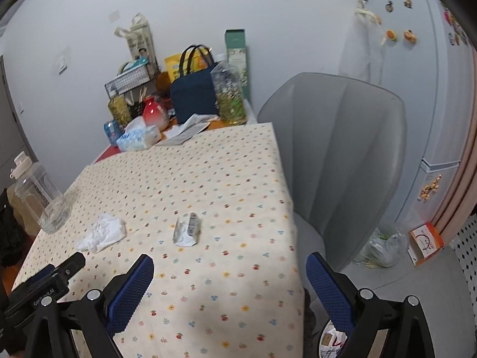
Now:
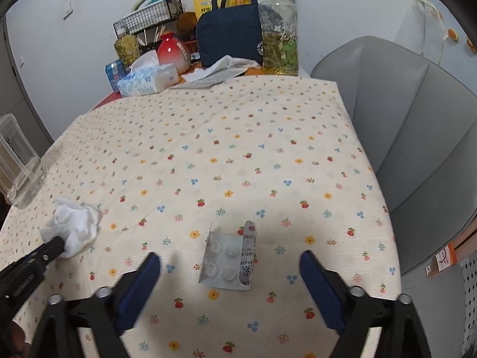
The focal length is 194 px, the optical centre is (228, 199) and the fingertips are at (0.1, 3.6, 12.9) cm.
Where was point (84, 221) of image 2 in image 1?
[117, 225]
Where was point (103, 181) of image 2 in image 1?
[120, 208]
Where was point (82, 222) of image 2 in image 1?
[116, 226]
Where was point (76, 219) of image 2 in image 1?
[112, 225]
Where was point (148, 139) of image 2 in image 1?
[145, 183]
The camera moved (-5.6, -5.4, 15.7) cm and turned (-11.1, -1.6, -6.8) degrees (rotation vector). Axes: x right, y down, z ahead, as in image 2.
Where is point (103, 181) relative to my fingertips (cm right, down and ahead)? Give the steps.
In image 1: (120, 208)
Lens distortion: noticeable, but triangulation still works here
Corrected for the turn = (120, 208) rotated by (11.1, 1.6, 6.8) degrees = (127, 158)
Shift in x = 127 - 103 = 24 px
Pixels from centre = 127 - 228 = -101 px
Depth = (focal length * move right - pixels from centre * move ahead) / shift = (194 * (-5.6) - (-101) * 15.7) / 24 = (-1086.4 - (-1585.7)) / 24 = 499.3 / 24 = 20.8 cm
Right of the camera: about -15.9 cm
Down from the camera: about -2.3 cm
From the fingertips = (right, down, depth) - fingertips = (-15.9, -2.3, 20.8) - (0.1, 3.6, 12.9) = (-16.0, -5.9, 7.9) cm
Between the fingers? no
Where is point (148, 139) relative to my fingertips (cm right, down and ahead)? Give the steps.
In image 1: (145, 183)
Lens distortion: too large to triangulate
Depth: about 25.1 cm
Right of the camera: about -11.4 cm
Down from the camera: about -8.5 cm
From the fingertips = (right, down, depth) - fingertips = (-11.4, -8.5, 25.1) - (0.1, 3.6, 12.9) = (-11.5, -12.1, 12.2) cm
Between the fingers? no
